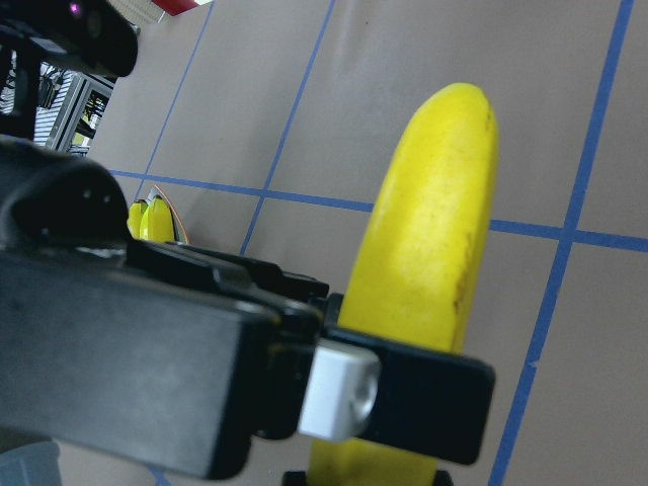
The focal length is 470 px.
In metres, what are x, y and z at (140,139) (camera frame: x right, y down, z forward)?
(-0.400, -0.222, 1.014)

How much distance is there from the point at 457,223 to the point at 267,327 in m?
0.080

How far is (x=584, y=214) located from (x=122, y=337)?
37.3 cm

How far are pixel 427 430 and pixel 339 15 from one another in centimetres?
66.6

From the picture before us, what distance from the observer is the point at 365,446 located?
0.110 meters

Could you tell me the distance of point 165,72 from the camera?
40.70 inches

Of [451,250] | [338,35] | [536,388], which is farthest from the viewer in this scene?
[338,35]

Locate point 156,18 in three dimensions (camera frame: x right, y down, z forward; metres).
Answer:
(-0.423, -0.561, 1.174)

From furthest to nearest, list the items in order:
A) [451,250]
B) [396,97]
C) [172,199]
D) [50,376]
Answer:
[172,199]
[396,97]
[451,250]
[50,376]

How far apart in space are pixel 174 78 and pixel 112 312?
40.30 inches

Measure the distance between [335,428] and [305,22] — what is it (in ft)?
2.410

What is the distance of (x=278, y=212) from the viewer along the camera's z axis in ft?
2.026

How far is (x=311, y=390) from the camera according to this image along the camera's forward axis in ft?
0.272

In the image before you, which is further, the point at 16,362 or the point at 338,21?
the point at 338,21

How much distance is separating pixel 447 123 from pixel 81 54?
13.3cm

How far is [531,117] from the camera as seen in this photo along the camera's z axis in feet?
1.371

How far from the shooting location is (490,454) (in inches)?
14.00

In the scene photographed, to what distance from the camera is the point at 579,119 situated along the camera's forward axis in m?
0.388

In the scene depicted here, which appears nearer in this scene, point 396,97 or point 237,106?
point 396,97

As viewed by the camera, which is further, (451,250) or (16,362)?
(451,250)

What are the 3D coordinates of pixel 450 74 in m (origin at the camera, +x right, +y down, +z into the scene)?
(0.133, -0.177, 0.496)

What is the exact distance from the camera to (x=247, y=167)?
27.56 inches

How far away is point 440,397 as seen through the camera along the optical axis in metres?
0.102
